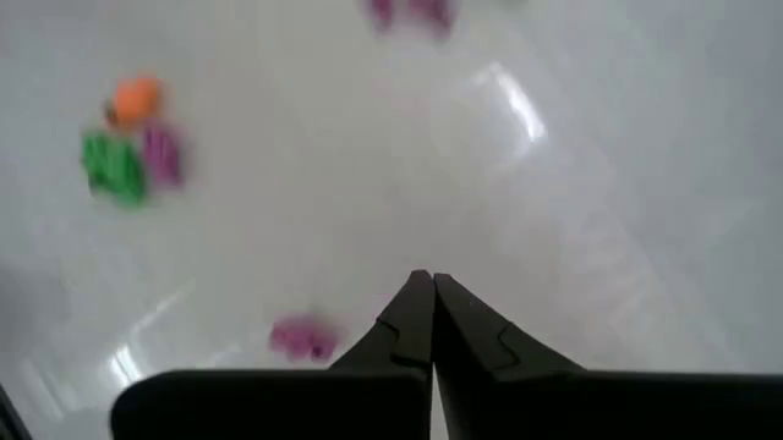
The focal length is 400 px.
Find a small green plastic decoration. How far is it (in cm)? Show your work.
Location: (110, 158)
Edges: (113, 135), (113, 194)
Size in pixels = 194 - 135 = 59 px
Real size ≈ 3.7 cm
Depth = focal length × real size / size in pixels = 400 × 3.7 / 59 = 25.1 cm
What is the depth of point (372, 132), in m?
0.21
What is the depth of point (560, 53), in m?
0.20
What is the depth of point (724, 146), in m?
0.18
